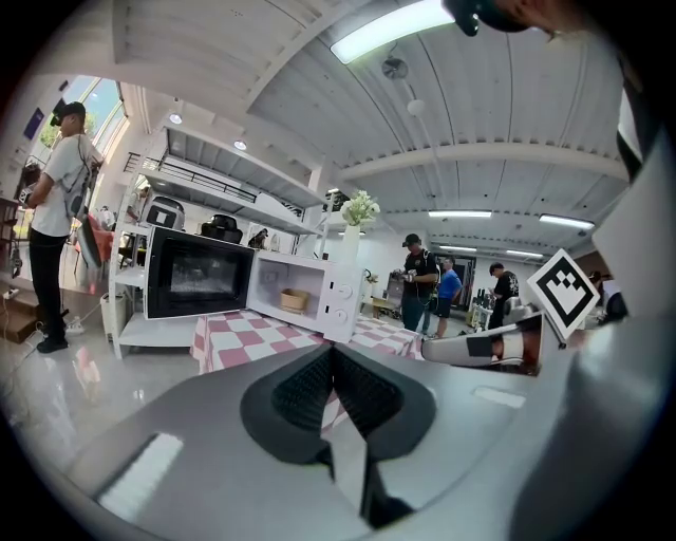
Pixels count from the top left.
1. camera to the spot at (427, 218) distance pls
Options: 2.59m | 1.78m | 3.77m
3.77m
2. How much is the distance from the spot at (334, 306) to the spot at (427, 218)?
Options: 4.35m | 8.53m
4.35m
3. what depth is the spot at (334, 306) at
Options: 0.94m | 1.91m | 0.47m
0.47m
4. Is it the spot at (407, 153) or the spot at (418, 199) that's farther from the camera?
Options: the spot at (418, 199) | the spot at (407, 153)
the spot at (418, 199)
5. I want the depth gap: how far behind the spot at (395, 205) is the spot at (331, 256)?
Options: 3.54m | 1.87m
1.87m
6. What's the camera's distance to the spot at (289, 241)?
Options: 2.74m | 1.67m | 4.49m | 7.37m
4.49m
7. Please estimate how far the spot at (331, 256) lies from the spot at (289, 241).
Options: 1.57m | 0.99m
1.57m
